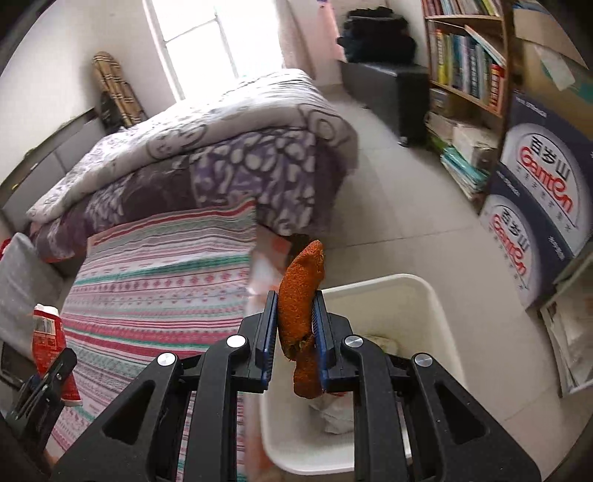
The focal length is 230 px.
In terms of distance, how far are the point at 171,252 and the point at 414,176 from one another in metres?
0.886

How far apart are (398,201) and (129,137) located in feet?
5.998

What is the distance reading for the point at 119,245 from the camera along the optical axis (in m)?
0.459

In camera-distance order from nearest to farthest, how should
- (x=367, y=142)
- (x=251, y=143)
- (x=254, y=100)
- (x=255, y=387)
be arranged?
(x=255, y=387) < (x=251, y=143) < (x=254, y=100) < (x=367, y=142)

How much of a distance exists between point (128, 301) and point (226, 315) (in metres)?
0.232

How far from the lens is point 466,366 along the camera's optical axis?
35.9cm

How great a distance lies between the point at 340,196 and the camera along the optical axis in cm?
82.1

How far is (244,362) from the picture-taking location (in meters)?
0.068

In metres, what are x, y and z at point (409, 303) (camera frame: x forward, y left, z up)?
(0.282, -0.156, -0.084)

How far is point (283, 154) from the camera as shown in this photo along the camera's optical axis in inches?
16.97

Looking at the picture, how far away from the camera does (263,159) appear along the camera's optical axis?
0.434 metres

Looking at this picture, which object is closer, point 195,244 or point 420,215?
point 195,244

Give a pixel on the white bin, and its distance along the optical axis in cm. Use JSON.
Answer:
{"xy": [395, 309], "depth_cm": 29.8}

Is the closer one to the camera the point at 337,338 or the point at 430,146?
the point at 337,338

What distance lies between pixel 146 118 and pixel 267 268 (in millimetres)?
2899

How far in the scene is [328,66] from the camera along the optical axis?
1774 mm

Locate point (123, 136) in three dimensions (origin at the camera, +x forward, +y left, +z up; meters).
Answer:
(1.378, 1.482, 0.901)

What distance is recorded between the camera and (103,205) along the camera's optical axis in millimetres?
523

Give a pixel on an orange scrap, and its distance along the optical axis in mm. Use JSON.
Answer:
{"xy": [300, 297], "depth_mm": 109}
